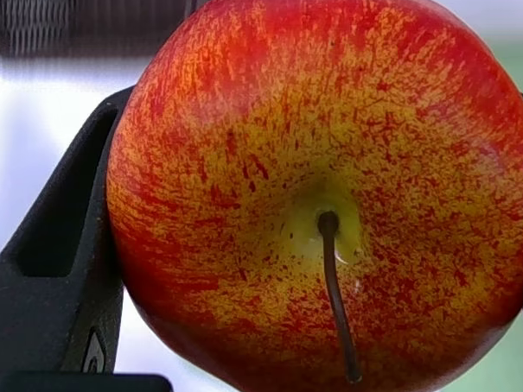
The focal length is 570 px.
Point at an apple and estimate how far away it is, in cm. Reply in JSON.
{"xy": [330, 177], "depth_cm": 8.3}
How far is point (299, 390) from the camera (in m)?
0.092
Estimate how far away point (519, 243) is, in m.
0.086
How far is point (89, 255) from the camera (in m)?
0.084
